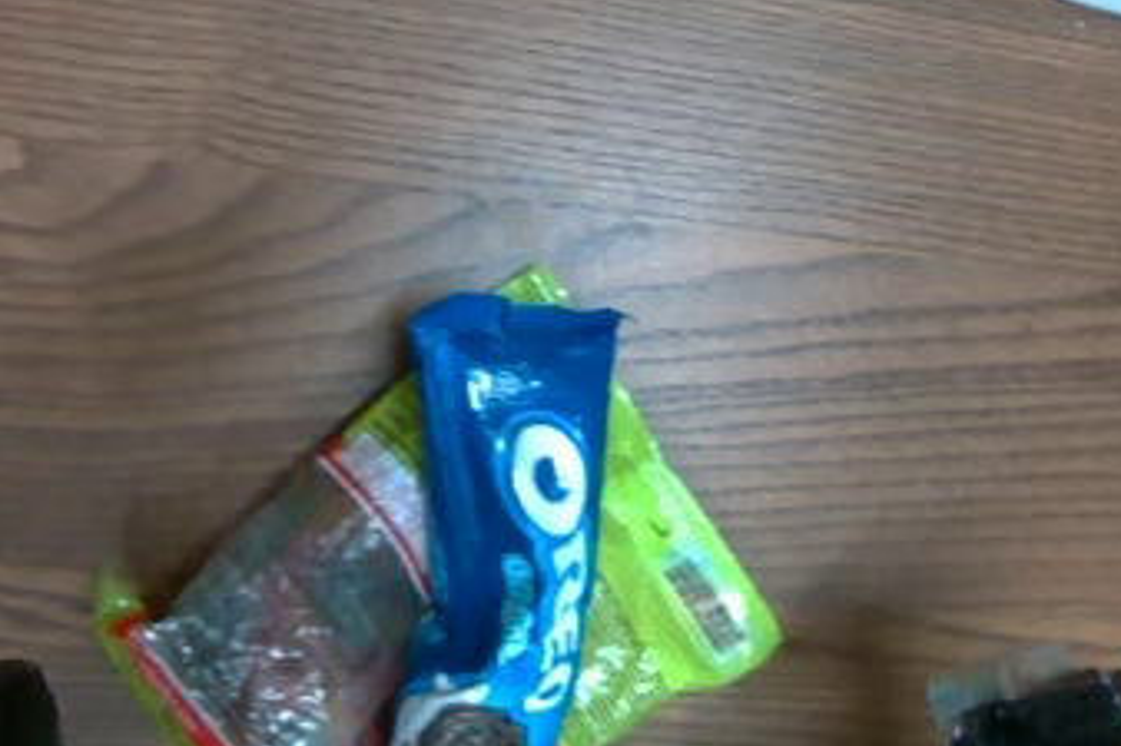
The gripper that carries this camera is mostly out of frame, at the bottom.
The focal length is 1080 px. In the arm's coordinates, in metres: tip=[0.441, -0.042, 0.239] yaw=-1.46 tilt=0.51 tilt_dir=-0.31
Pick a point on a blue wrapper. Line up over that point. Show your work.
Blue wrapper: pixel (515, 359)
Where the gripper would land: (446, 475)
Error right in the picture ≈ 0.017 m
Error up in the picture ≈ 0.030 m
Picture right, in the arm's axes = (cos(yaw), sin(yaw)) = (cos(-1.46), sin(-1.46)) = (0.111, -0.994)
Picture up, in the arm's axes = (-sin(yaw), cos(yaw)) = (0.994, 0.111)
Move = error right × picture right + error up × picture up = 0.017 × (0.111, -0.994) + 0.030 × (0.994, 0.111) = (0.032, -0.014) m
Target = tip + move = (0.441, -0.042) + (0.032, -0.014) = (0.473, -0.056) m
Length of the move = √(0.032² + (-0.014)²) = 0.035 m
Lined up before the move (within 0.02 m)? 0.035 ≥ 0.02, so no
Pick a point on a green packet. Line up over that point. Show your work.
Green packet: pixel (263, 668)
Where the gripper would land: (446, 475)
Error right in the picture ≈ -0.047 m
Error up in the picture ≈ -0.053 m
Picture right, in the arm's axes = (cos(yaw), sin(yaw)) = (cos(-1.46), sin(-1.46)) = (0.111, -0.994)
Picture up, in the arm's axes = (-sin(yaw), cos(yaw)) = (0.994, 0.111)
Move = error right × picture right + error up × picture up = -0.047 × (0.111, -0.994) + (-0.053) × (0.994, 0.111) = (-0.058, 0.041) m
Target = tip + move = (0.441, -0.042) + (-0.058, 0.041) = (0.383, -0.001) m
Length of the move = √((-0.058)² + 0.041²) = 0.071 m
Lined up before the move (within 0.02 m)? 0.071 ≥ 0.02, so no
